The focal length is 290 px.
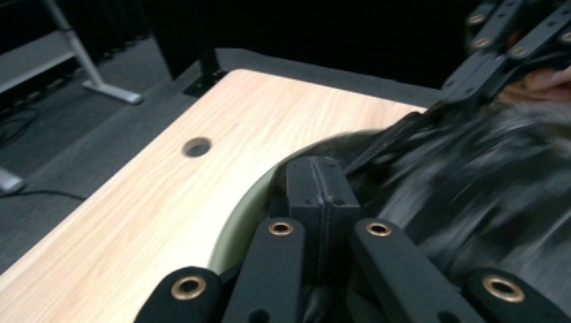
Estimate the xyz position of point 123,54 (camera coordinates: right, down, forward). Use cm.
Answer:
(-125.8, -83.2, 224.9)

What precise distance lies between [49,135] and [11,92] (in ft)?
1.599

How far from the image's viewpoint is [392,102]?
549 millimetres

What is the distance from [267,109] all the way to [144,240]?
309 millimetres

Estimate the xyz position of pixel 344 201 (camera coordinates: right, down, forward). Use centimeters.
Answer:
(1.7, 1.1, 8.4)

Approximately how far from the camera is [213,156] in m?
0.484

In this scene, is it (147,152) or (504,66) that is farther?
(147,152)

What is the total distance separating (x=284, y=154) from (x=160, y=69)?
1.904 meters

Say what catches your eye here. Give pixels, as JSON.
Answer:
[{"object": "bag", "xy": [463, 195]}]

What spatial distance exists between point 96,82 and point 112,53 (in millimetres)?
535

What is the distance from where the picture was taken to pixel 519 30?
17.9 cm

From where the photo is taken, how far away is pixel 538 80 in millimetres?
182

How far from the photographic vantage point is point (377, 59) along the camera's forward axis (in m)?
1.282

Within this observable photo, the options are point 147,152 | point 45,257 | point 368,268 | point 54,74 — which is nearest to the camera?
point 368,268

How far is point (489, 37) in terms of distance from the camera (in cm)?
17.3

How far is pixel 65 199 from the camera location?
132.4 cm

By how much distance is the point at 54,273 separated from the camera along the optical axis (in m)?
0.363

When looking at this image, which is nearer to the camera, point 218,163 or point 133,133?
point 218,163
